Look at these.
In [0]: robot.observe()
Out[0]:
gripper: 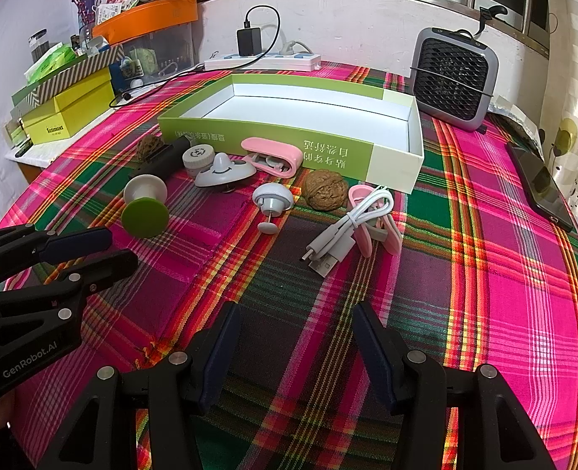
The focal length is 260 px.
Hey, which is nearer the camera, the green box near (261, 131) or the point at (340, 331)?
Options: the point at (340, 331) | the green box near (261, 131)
the point at (340, 331)

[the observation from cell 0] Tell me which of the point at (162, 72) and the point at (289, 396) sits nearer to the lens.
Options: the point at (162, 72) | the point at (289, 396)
the point at (289, 396)

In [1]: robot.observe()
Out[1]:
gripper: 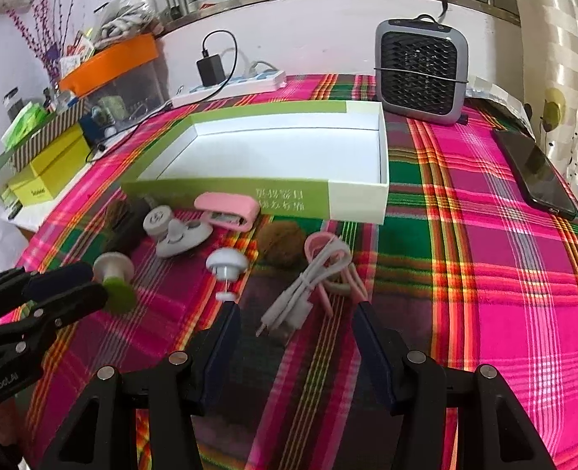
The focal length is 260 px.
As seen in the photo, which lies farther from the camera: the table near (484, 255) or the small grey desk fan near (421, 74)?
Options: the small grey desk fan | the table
the small grey desk fan

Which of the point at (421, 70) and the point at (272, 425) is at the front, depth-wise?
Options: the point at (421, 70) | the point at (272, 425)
the point at (272, 425)

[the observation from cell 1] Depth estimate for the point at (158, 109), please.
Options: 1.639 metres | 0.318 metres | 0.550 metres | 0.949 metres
0.550 metres

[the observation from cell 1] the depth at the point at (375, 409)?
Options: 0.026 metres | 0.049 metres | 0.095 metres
0.095 metres

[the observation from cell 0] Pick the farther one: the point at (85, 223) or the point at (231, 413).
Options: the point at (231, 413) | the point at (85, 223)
the point at (85, 223)

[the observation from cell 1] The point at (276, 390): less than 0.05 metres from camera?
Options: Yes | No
No

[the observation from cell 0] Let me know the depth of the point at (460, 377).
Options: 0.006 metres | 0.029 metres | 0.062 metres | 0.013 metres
0.062 metres

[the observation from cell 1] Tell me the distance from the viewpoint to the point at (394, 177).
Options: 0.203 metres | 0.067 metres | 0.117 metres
0.203 metres

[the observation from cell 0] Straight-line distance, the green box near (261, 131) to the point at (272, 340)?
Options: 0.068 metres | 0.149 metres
0.149 metres

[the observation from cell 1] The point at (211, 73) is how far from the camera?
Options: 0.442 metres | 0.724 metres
0.442 metres

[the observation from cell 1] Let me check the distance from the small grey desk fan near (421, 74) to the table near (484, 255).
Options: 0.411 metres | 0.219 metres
0.219 metres

